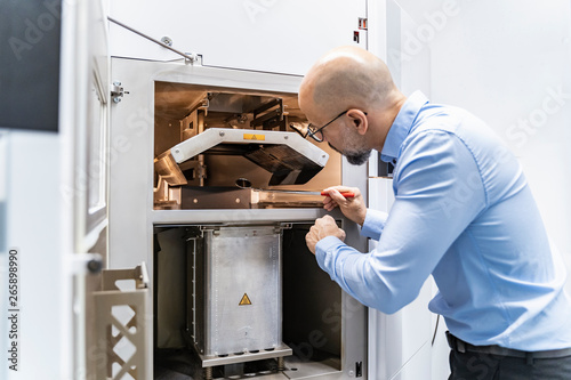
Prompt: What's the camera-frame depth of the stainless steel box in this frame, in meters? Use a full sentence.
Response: The camera's distance to the stainless steel box comes out to 1.7 m.

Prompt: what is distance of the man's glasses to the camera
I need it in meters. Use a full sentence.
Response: The man's glasses lies at roughly 1.7 m from the camera.

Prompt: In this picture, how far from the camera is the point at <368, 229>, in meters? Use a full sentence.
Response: From the lens, the point at <368, 229> is about 1.8 m away.

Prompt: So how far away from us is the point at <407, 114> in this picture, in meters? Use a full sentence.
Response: The camera sees the point at <407, 114> at a depth of 1.6 m.

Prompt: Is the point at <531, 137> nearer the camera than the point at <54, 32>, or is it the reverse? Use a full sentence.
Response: For the point at <531, 137> versus the point at <54, 32>, closer to the camera is the point at <54, 32>.

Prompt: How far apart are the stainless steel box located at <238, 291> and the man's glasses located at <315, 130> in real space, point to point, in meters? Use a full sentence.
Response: The distance of the stainless steel box located at <238, 291> from the man's glasses located at <315, 130> is about 0.5 m.

